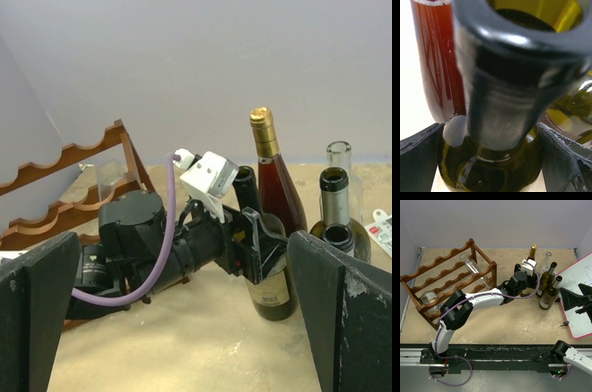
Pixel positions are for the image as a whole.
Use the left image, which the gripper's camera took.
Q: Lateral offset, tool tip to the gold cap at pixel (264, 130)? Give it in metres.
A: 0.100 m to the right
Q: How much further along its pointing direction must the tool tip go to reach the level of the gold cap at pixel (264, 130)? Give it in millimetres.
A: 270 mm
